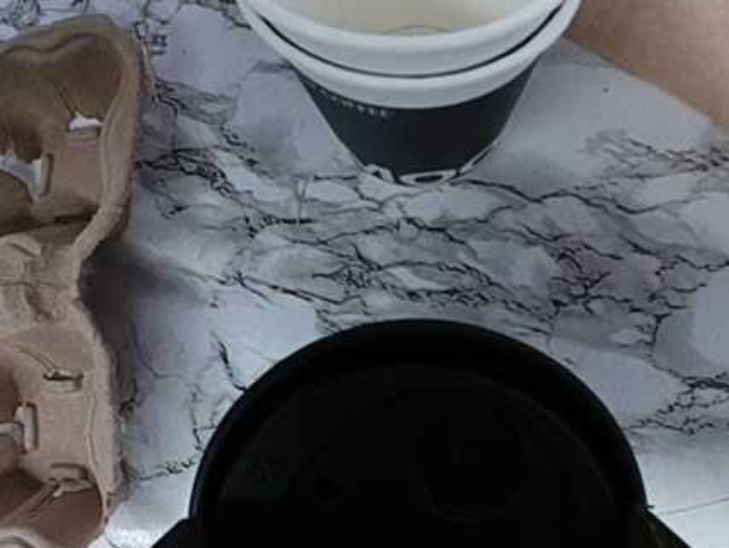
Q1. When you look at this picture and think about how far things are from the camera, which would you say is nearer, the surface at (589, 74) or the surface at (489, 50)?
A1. surface at (489, 50)

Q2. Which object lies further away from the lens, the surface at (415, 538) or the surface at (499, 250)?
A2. surface at (499, 250)

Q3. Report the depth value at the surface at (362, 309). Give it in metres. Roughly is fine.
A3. 0.22

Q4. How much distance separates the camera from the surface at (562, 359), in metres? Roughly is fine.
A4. 0.21

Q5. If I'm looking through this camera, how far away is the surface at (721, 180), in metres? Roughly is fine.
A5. 0.21

